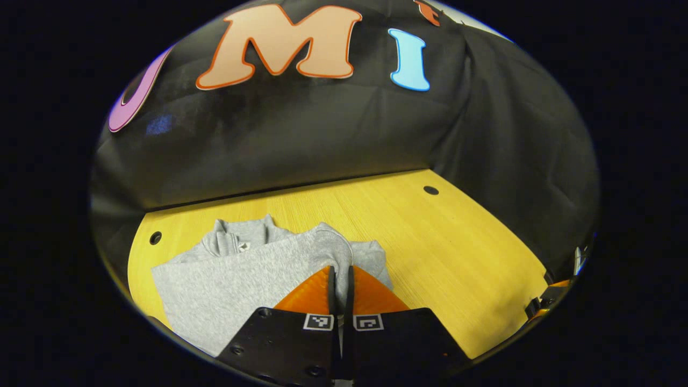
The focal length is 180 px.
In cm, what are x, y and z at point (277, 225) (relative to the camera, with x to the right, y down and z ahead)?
(-14.4, 7.4, 34.8)

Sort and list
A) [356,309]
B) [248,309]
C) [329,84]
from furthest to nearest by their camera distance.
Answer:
[329,84] → [248,309] → [356,309]

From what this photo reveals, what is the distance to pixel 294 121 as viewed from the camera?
0.33m

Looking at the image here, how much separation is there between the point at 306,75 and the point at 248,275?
0.43 metres

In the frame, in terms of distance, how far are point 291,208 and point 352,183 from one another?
8.02 inches

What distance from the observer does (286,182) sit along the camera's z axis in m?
0.42

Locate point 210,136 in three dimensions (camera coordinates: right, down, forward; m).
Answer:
(-0.287, -0.143, 0.268)

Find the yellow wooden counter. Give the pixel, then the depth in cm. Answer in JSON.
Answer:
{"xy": [441, 253], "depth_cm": 30.1}

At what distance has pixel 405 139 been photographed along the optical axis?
0.49m

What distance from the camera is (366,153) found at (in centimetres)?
46.7

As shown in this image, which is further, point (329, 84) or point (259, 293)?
point (329, 84)

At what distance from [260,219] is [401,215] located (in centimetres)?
32.6

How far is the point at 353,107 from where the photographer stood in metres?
0.37

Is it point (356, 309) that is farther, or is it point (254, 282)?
point (254, 282)

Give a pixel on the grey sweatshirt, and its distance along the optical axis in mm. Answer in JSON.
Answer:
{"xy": [252, 274], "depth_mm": 206}

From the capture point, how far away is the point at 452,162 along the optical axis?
0.58 m

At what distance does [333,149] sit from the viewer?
1.364 ft

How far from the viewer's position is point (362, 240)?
32.9cm

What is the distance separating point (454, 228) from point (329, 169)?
14.67 inches
